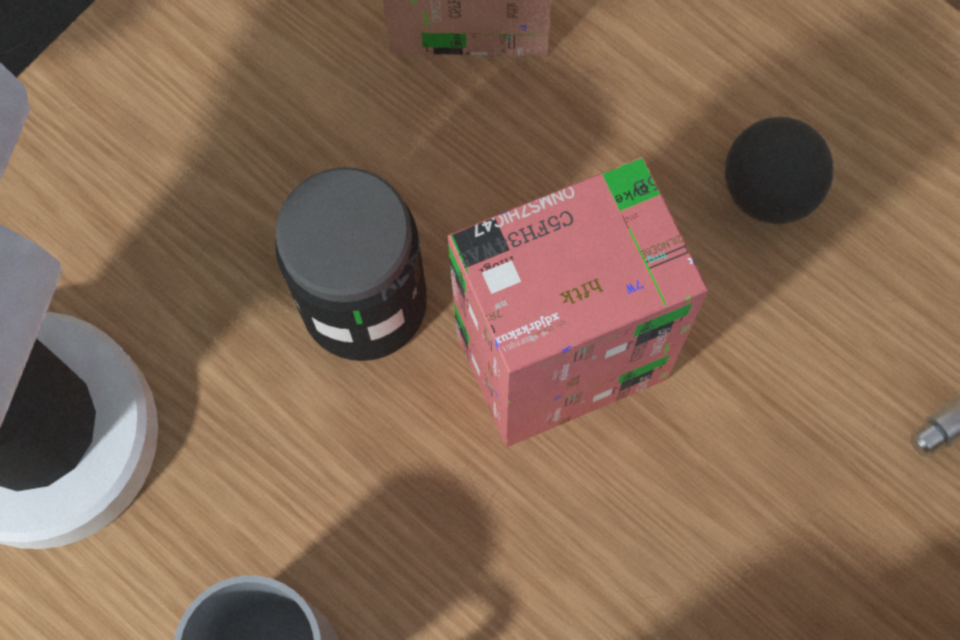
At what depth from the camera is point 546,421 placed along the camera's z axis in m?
0.778

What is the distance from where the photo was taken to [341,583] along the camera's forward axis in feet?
2.567

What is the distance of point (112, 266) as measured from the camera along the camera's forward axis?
0.830 meters

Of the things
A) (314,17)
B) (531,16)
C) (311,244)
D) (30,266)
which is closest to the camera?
(30,266)

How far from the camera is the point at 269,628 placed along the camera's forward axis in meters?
0.773

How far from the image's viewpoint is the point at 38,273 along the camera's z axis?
0.613 meters

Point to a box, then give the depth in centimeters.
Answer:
(573,299), 65.0 centimeters

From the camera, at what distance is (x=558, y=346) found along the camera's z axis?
25.38 inches

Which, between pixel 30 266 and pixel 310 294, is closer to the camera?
pixel 30 266

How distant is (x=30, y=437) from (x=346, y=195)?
0.180 meters

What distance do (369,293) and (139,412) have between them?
0.150m

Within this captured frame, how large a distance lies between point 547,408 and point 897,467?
19.3cm

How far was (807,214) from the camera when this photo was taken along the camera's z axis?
2.636 ft

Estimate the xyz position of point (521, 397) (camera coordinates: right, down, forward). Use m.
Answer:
(0.019, 0.035, 0.698)

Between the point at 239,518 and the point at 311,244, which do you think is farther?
the point at 239,518

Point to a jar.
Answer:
(352, 263)

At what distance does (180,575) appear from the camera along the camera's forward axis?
2.574 ft

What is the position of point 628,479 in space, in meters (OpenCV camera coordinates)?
(0.077, 0.083, 0.796)

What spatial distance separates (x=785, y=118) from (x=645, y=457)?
19.1cm
